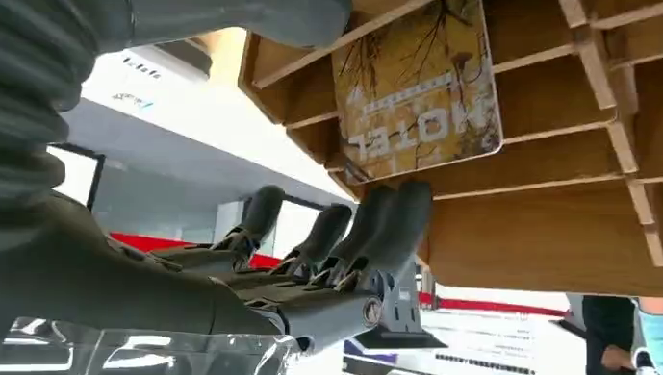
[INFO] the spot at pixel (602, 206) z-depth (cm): 17.4
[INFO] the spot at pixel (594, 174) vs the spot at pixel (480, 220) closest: spot at pixel (594, 174)
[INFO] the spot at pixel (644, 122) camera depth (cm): 12.5
